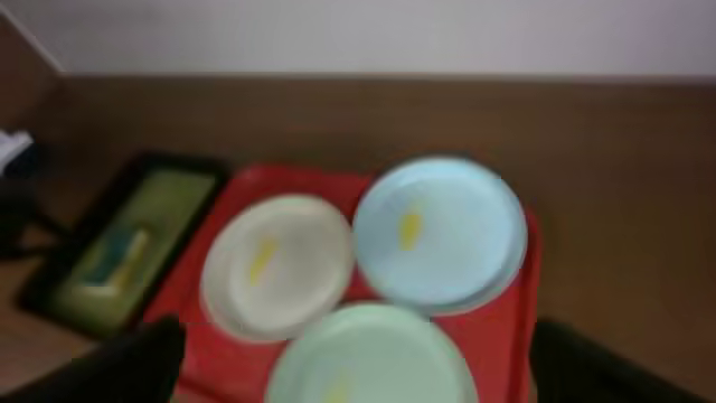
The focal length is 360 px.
**fingers to the tray near (x=227, y=365) how far**
0.348 m

